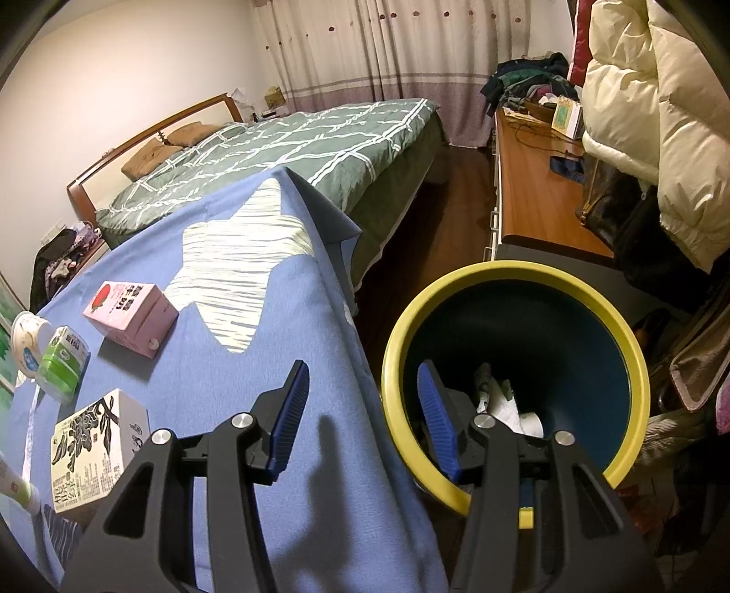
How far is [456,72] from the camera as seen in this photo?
1.822 metres

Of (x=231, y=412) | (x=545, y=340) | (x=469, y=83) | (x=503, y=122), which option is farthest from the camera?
(x=469, y=83)

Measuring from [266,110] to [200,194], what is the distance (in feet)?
8.550

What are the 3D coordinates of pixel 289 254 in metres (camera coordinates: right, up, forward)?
(-0.060, 0.037, 0.227)

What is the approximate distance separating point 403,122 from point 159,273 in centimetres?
134.2

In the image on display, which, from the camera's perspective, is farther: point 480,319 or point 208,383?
point 480,319

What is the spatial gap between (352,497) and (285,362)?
8.6 cm

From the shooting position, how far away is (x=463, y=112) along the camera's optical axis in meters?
2.071

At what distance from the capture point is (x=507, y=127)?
3.313 feet

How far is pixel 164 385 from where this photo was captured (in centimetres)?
15.8

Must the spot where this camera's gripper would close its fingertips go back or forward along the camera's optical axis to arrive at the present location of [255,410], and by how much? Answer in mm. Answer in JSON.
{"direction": "back", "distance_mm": 48}

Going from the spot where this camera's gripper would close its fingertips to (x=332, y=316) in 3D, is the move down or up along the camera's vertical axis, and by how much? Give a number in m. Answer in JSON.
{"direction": "up", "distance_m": 0.025}

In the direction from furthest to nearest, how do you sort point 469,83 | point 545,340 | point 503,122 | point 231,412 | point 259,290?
point 469,83 → point 503,122 → point 545,340 → point 259,290 → point 231,412

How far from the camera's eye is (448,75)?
1.871m

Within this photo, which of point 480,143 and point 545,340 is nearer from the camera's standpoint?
point 545,340

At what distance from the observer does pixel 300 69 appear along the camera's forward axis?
226.7 cm

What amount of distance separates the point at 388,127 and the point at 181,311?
1.242 metres

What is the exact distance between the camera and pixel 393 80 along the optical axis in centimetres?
210.3

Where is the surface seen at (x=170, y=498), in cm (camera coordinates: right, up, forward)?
(-4.6, -4.8, 4.3)

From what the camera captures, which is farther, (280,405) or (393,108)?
(393,108)

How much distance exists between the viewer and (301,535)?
0.298 ft

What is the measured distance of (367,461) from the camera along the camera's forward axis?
0.116 meters

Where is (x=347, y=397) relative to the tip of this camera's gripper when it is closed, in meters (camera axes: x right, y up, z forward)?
(-0.009, -0.015, 0.012)

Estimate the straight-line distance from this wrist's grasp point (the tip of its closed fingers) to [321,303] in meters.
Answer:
0.077

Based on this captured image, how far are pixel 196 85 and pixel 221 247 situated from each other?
298.1 centimetres

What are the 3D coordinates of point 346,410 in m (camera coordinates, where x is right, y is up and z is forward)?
(-0.008, -0.057, 0.135)

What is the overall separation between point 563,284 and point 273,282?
265mm
